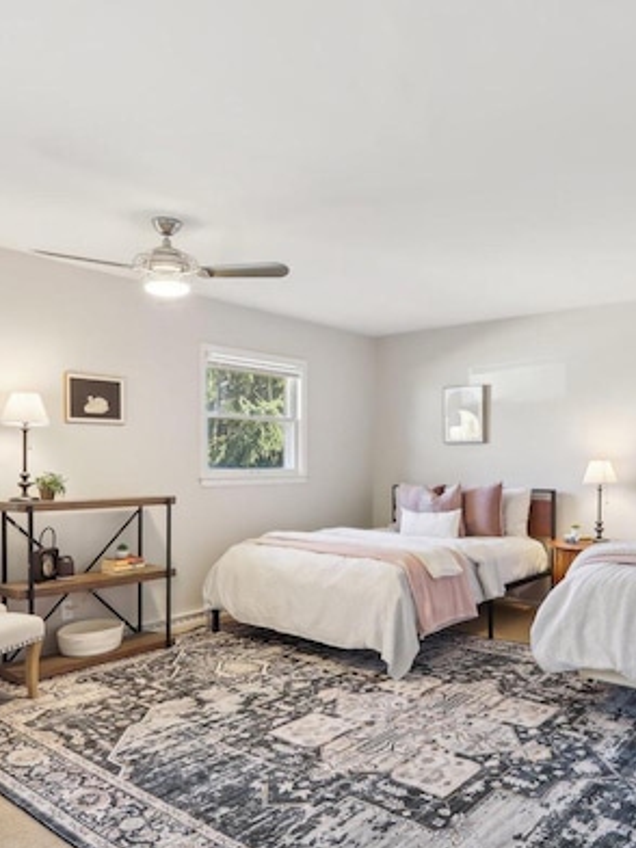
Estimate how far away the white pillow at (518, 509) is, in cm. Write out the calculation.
Edges: (517, 487), (516, 537)
Physical span ≈ 39.7 cm
Span in pixels = √((517 - 516)² + (537 - 487)²) = 50 px
Focal length ≈ 680 px
Distance = focal length × physical span / span in pixels = 680 × 39.7 / 50 = 539.9 cm
